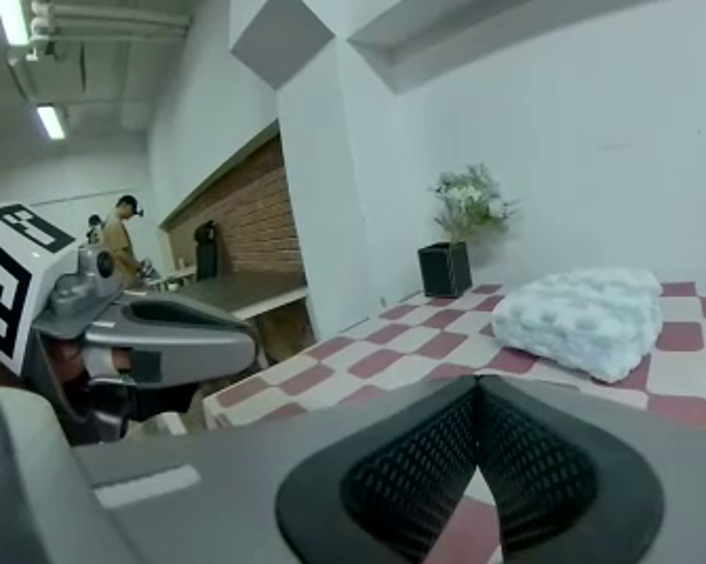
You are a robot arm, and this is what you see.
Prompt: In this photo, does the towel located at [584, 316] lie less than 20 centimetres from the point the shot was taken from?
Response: Nope.

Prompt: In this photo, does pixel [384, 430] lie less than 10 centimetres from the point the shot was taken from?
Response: Yep.

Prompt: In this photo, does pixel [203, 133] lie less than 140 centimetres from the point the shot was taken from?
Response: Nope.

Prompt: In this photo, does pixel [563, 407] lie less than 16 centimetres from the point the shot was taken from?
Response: Yep.

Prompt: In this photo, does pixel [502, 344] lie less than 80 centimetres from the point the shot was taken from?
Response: Yep.

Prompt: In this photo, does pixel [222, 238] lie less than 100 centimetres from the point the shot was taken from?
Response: Nope.

